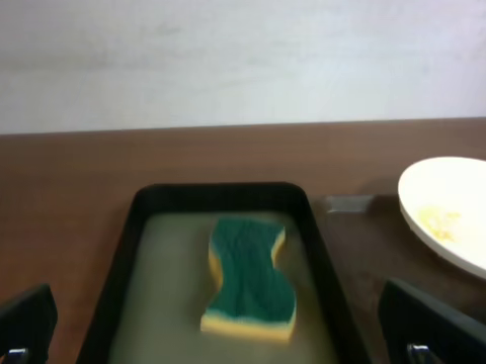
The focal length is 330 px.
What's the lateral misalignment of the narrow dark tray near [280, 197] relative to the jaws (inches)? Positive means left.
-2.8

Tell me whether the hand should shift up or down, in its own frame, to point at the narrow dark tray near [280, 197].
down

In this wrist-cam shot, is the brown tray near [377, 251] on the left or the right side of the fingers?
right

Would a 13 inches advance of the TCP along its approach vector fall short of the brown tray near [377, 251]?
No.

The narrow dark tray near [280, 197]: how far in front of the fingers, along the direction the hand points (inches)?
10.3

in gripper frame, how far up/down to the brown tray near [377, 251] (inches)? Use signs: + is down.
5.6

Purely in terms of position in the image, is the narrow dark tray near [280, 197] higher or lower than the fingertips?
Higher.

